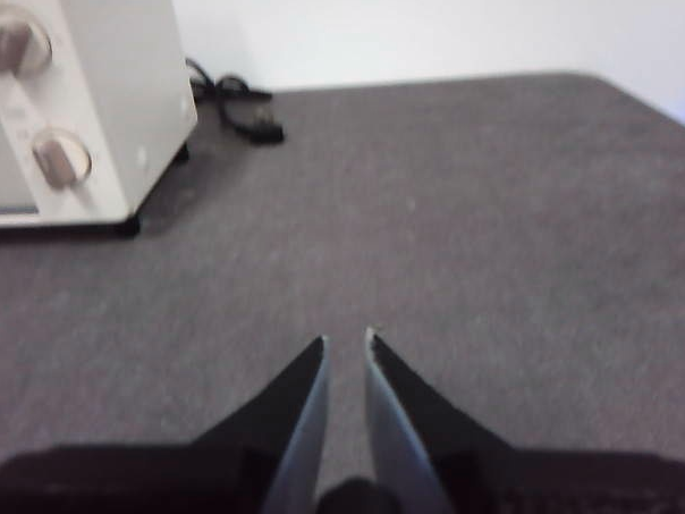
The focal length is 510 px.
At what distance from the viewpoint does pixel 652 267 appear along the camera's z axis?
0.346 metres

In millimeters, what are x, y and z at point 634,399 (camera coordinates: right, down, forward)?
(147, 72, 257)

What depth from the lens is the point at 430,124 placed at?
1.937ft

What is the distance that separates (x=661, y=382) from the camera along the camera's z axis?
26.5 cm

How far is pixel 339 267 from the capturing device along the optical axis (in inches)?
14.20

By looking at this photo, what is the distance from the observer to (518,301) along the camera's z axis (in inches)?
12.67

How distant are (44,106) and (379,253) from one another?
0.235m

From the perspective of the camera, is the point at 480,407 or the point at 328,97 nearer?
the point at 480,407

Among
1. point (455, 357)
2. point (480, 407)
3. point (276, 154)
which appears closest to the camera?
point (480, 407)

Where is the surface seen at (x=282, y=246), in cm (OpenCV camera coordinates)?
(-4.5, -0.8, 38.5)

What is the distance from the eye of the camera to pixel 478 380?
0.889 feet

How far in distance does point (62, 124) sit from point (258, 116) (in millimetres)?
327

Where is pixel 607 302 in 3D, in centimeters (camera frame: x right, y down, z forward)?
(16.5, 2.8, 31.7)

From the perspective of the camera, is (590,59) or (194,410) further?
(590,59)

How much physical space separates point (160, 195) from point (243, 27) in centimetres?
33.8

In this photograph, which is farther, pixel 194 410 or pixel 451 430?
pixel 194 410

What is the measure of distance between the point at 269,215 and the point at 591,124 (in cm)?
38.2

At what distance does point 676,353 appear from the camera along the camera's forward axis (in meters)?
0.281

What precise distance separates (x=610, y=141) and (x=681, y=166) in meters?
0.075

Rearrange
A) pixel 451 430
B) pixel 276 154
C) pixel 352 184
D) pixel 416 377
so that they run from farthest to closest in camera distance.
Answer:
pixel 276 154 > pixel 352 184 > pixel 416 377 > pixel 451 430

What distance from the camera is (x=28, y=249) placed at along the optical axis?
39.4cm

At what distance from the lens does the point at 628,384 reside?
0.265 m

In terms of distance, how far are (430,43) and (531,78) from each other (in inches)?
6.06
